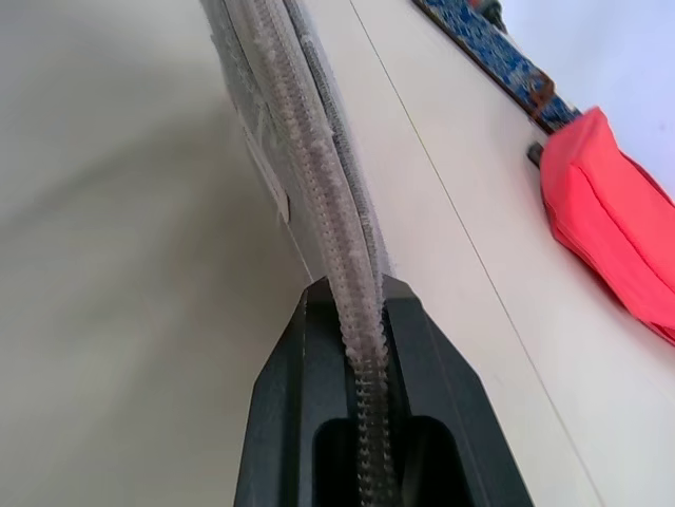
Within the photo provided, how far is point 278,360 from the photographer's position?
62 mm

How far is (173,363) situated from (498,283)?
0.681 ft

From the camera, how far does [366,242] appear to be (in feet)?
0.227

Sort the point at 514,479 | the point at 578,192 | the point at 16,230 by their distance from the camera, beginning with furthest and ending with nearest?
1. the point at 578,192
2. the point at 16,230
3. the point at 514,479

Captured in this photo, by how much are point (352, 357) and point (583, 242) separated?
34.7 centimetres

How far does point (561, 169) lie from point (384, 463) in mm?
371

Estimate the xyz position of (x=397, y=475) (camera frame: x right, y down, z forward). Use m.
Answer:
(0.010, 0.033, 0.061)

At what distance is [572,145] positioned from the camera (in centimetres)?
37.0

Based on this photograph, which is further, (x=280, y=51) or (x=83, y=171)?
(x=83, y=171)

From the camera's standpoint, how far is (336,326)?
0.216 feet

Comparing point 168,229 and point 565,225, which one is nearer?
point 168,229

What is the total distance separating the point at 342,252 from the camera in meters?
0.068

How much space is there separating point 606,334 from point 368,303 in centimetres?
31.4

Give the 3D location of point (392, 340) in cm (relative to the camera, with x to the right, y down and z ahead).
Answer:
(0.9, 1.3, 6.4)

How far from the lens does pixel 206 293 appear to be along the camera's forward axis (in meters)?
0.161

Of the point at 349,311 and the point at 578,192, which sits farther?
the point at 578,192

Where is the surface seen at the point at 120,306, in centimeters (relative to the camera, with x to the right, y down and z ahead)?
(-7.4, 1.8, 14.4)

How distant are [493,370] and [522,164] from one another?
10.38 inches

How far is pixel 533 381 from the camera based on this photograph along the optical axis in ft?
0.762

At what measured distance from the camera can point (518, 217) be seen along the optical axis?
34.0 centimetres

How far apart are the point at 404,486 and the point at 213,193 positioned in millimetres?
157

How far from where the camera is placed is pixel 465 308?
0.783ft

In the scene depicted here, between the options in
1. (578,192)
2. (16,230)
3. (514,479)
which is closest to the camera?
(514,479)
